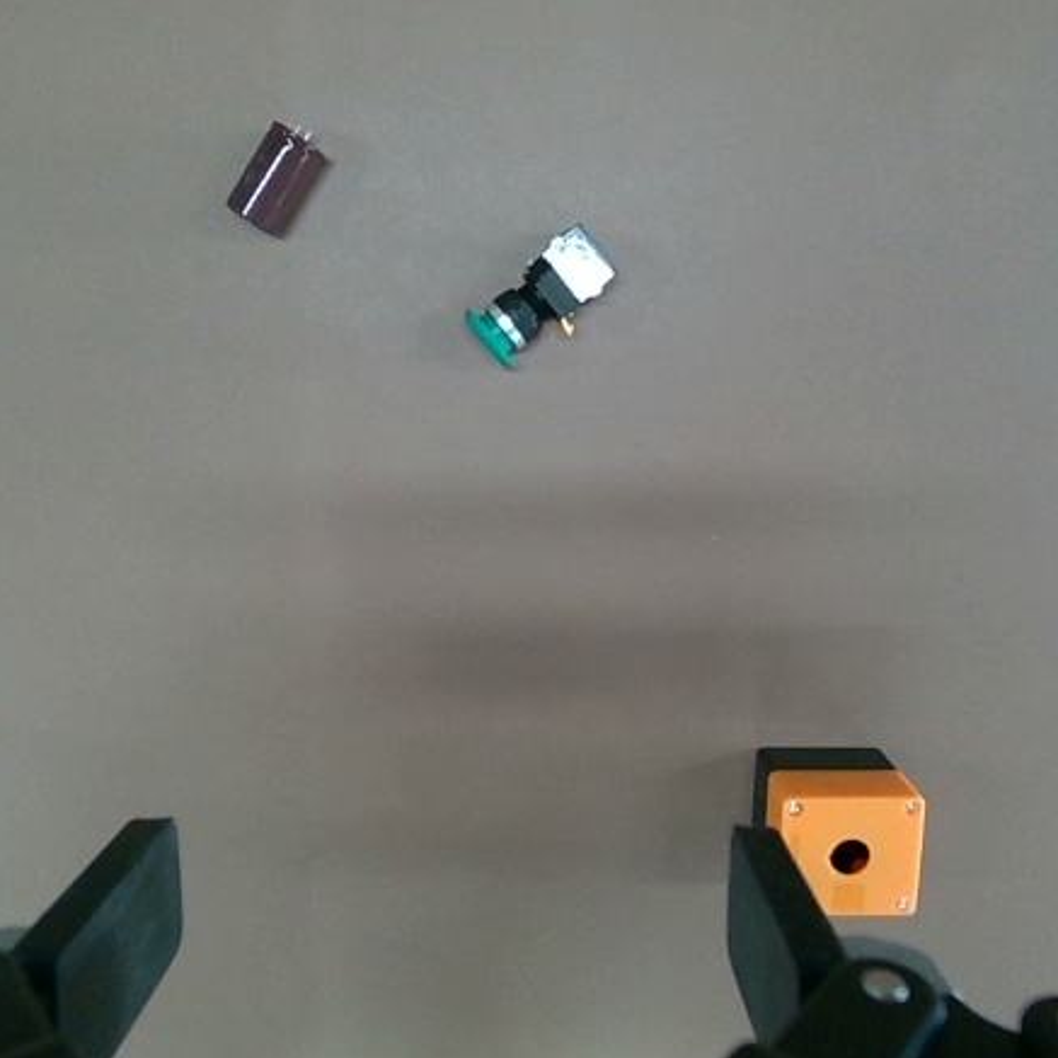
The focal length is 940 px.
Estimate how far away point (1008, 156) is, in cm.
49.8
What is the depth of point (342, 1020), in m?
0.599
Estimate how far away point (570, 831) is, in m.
0.573
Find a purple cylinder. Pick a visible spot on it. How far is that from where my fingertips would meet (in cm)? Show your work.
Where the fingertips would meet: pixel (462, 846), depth ≈ 16.4 cm
Purple cylinder: pixel (272, 187), depth ≈ 48.3 cm
Ahead = object depth - fingertip depth = 48.3 - 16.4 = 31.9 cm
Right of the fingertips ≈ -11.9 cm
Down from the fingertips ≈ -22.4 cm
Total distance = sqrt(ahead^2 + right^2 + down^2) = sqrt(31.9^2 + (-11.9)^2 + (-22.4)^2) = 40.8 cm
